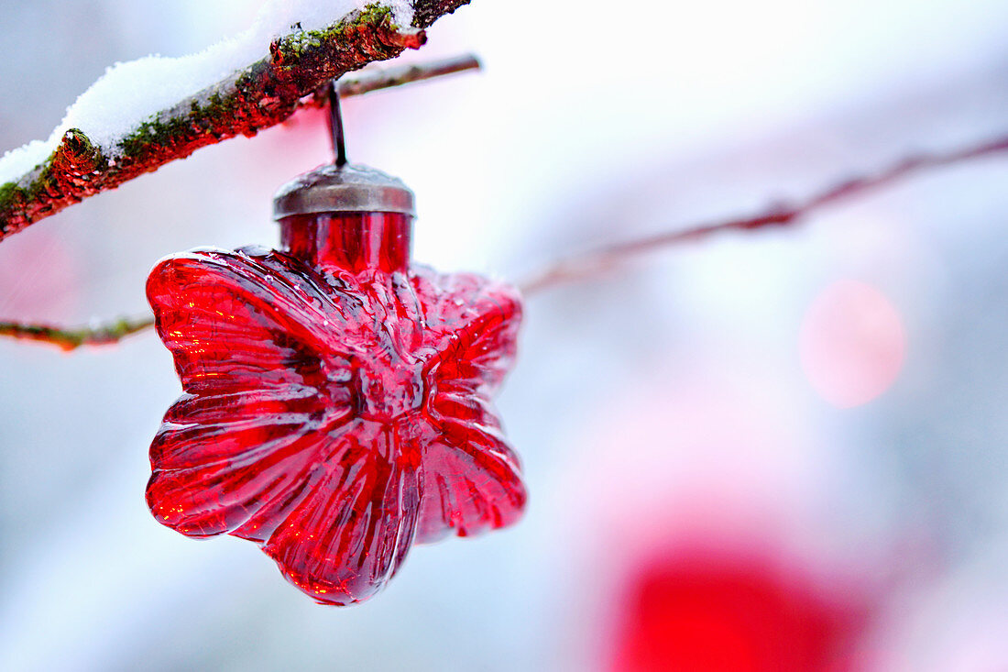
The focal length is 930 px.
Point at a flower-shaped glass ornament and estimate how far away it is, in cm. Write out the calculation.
Pixel: (334, 390)
Edges: (311, 171), (356, 601)
Apparent size = √((356 − 311)² + (601 − 171)²) = 432 px
Actual size ≈ 6.2 cm
Depth = focal length × actual size ÷ apparent size = 930 × 6.2 ÷ 432 = 13.3 cm
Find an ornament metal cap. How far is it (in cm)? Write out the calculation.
Pixel: (343, 192)
Edges: (273, 197), (412, 192)
Apparent size = √((412 − 273)² + (197 − 192)²) = 139 px
Actual size ≈ 2.1 cm
Depth = focal length × actual size ÷ apparent size = 930 × 2.1 ÷ 139 = 14.1 cm
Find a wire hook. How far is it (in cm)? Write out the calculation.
Pixel: (336, 126)
Edges: (332, 81), (341, 167)
Apparent size = √((341 − 332)² + (167 − 81)²) = 86 px
Actual size ≈ 1.3 cm
Depth = focal length × actual size ÷ apparent size = 930 × 1.3 ÷ 86 = 14.1 cm
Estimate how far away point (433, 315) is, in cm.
14.5
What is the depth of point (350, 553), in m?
0.133
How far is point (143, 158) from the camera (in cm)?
12.8
